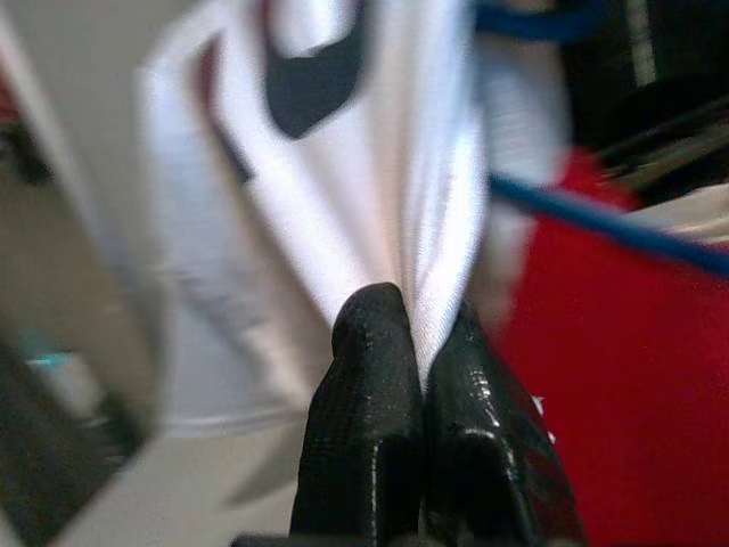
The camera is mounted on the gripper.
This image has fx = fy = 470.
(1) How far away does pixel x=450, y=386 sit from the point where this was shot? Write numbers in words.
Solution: Six centimetres.
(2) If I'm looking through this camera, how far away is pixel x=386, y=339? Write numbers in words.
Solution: Seven centimetres.
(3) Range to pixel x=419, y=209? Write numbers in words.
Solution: Eight centimetres.
